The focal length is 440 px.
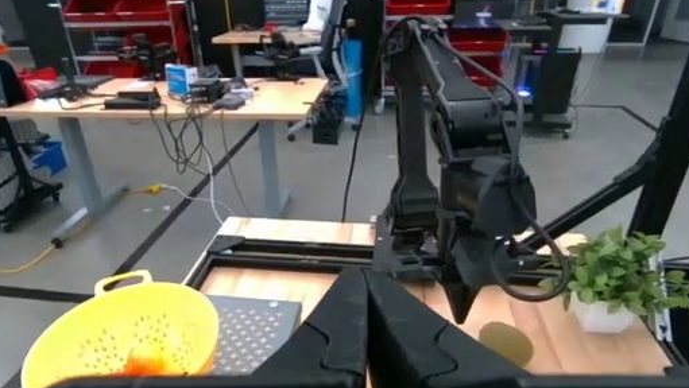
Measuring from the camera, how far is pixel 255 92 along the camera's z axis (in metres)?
2.287

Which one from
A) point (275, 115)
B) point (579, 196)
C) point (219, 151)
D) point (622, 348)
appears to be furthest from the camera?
point (219, 151)

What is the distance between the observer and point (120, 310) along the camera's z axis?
402 millimetres

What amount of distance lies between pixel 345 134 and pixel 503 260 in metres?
3.549

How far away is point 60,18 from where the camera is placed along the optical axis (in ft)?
14.489

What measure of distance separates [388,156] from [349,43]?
4.237 feet

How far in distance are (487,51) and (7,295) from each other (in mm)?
4190

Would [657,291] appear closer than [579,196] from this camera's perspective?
Yes

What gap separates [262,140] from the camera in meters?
2.389

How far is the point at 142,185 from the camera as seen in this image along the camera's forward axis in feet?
10.142

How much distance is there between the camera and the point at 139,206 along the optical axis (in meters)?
2.815

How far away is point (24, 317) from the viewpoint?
1.887m

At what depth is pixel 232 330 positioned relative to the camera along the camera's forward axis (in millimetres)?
450

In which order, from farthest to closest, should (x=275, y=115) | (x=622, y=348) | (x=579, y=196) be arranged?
(x=579, y=196) > (x=275, y=115) > (x=622, y=348)

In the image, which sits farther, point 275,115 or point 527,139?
point 527,139

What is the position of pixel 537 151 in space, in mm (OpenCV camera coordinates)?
(1542, -337, 3589)

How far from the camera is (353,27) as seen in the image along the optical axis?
4.312 metres

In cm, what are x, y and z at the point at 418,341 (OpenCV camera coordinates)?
(1.2, 2.3, 6.9)

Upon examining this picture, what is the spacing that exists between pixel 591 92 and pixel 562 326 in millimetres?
4852

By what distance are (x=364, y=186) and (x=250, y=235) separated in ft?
7.250

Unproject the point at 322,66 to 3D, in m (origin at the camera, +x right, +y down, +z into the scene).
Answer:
(-0.180, -1.027, 3.583)

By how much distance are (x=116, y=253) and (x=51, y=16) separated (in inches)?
136.75

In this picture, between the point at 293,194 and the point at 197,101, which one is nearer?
the point at 197,101
